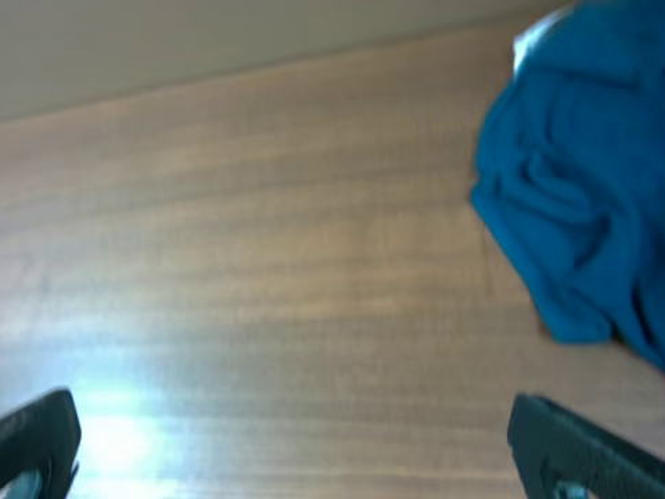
How far do you reckon the surface at x=78, y=379 is from the surface at x=391, y=79, in mm? Return JSON.
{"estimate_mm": 463}
Range to the surface at x=408, y=465, in mm? Return JSON.
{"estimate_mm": 304}
Determine whether the surface at x=223, y=478 is positioned farther from the camera than the surface at x=391, y=79. Return JSON.
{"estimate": false}
Straight-line distance, the surface at x=197, y=323 to the surface at x=237, y=458, in mm? Return JSON.
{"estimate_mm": 124}
Range to the surface at x=237, y=458, in mm? Return JSON.
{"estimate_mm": 325}
